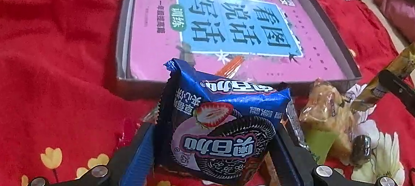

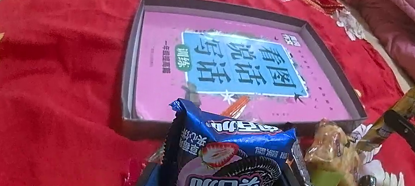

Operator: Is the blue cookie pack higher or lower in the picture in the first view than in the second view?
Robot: higher
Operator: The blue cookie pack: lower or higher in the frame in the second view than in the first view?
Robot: lower
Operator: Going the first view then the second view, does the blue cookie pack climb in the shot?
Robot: no
